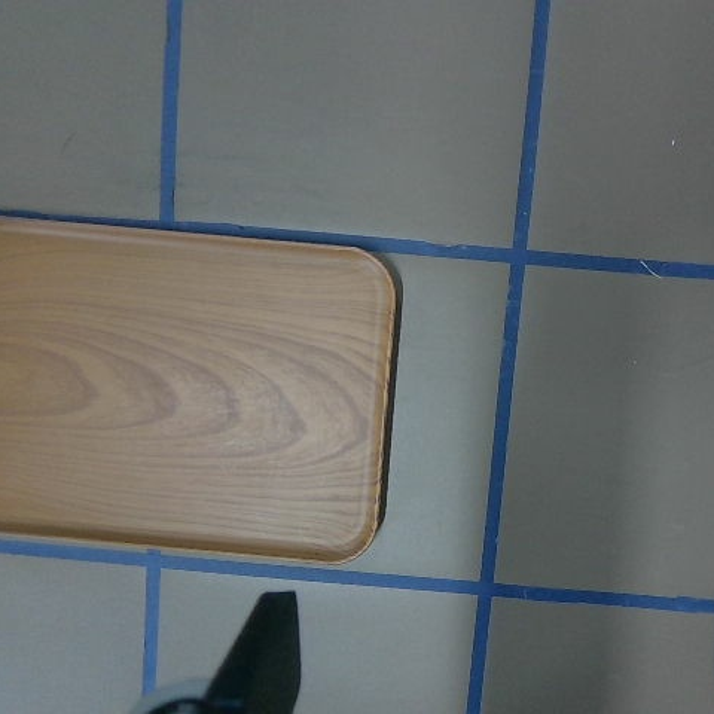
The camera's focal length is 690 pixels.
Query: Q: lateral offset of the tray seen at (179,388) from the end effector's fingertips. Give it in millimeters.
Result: left by 206 millimeters
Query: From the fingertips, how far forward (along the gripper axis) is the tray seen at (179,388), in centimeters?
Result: ~32.7 centimeters
